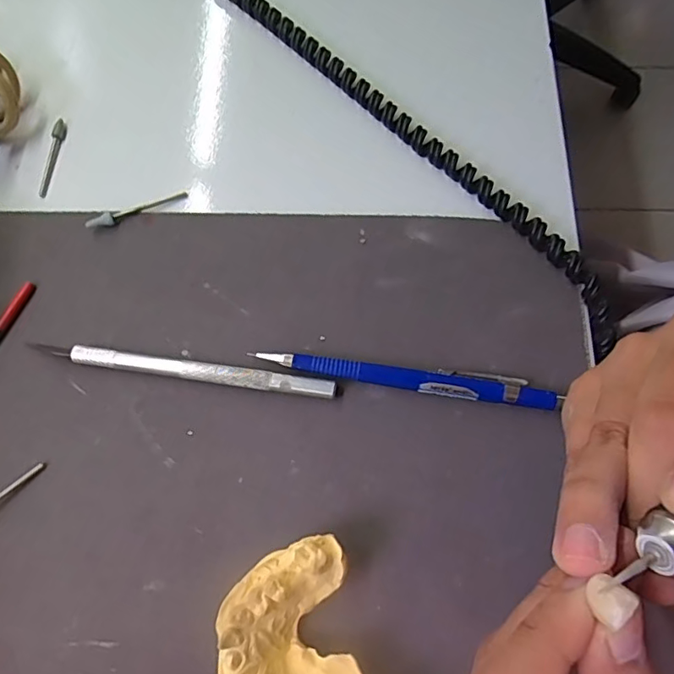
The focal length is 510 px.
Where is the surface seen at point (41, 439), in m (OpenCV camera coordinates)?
(-0.126, 0.044, 0.215)

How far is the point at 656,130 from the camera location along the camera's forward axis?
1.303 m

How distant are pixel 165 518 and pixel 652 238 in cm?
126.7

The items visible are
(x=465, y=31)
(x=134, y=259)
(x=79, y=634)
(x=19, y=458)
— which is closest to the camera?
(x=79, y=634)

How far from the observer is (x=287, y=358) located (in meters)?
0.220

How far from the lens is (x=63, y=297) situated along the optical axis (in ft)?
0.782

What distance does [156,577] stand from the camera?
19.7 centimetres

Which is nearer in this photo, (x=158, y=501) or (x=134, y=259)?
(x=158, y=501)

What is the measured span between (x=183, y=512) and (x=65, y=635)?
0.200 ft

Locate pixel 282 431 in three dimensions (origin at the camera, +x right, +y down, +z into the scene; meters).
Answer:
(-0.024, 0.041, 0.216)

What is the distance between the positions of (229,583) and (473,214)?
0.203 meters

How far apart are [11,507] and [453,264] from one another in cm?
21.9

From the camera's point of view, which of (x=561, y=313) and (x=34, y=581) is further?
(x=561, y=313)

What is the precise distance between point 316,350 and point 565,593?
13.8cm

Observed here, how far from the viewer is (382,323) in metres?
0.231

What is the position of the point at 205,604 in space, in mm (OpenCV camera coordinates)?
(-51, 104, 192)

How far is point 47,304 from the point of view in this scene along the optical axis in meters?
0.237

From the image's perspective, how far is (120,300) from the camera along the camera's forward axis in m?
0.237

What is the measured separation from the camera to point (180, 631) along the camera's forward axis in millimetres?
190

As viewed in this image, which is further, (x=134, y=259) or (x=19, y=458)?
(x=134, y=259)

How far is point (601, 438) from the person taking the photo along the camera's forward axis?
0.149 metres

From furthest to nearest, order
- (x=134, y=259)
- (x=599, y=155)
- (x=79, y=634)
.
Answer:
(x=599, y=155) → (x=134, y=259) → (x=79, y=634)

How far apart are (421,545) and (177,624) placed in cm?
9.9
